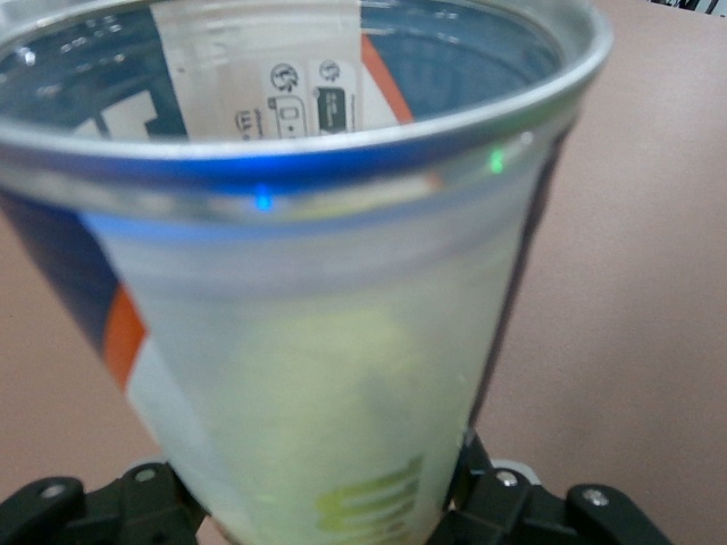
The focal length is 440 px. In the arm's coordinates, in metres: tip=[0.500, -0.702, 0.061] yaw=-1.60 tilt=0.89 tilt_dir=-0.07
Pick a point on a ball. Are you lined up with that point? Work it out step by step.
Ball: pixel (341, 385)
Spot straight below the gripper: (340, 500)
Error right in the image ≈ 0.003 m
Error up in the image ≈ -0.031 m (measured parallel to the ground, though from here the point appears above the landing spot)
Image right, in the arm's axes = (cos(yaw), sin(yaw)) = (cos(-1.60), sin(-1.60)) = (-0.029, -1.000)
Image up, in the arm's axes = (-sin(yaw), cos(yaw)) = (1.000, -0.029)
Move = error right × image right + error up × image up = 0.003 × (-0.029, -1.000) + (-0.031) × (1.000, -0.029) = (-0.031, -0.002) m
Goal = tip + move = (0.500, -0.702) + (-0.031, -0.002) = (0.469, -0.704) m
Distance to move = √((-0.031)² + (-0.002)²) = 0.031 m
Lined up (within 0.02 m)? 0.031 ≥ 0.02, so no
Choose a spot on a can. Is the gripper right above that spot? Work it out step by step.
Can: pixel (318, 227)
Spot straight below the gripper: (340, 500)
Error right in the image ≈ -0.001 m
Error up in the image ≈ -0.019 m (measured parallel to the ground, though from here the point appears above the landing spot)
Image right, in the arm's axes = (cos(yaw), sin(yaw)) = (cos(-1.60), sin(-1.60)) = (-0.029, -1.000)
Image up, in the arm's axes = (-sin(yaw), cos(yaw)) = (1.000, -0.029)
Move = error right × image right + error up × image up = -0.001 × (-0.029, -1.000) + (-0.019) × (1.000, -0.029) = (-0.019, 0.002) m
Goal = tip + move = (0.500, -0.702) + (-0.019, 0.002) = (0.481, -0.700) m
Distance to move = √((-0.019)² + 0.002²) = 0.019 m
Lined up (within 0.02 m)? 0.019 < 0.02, so yes
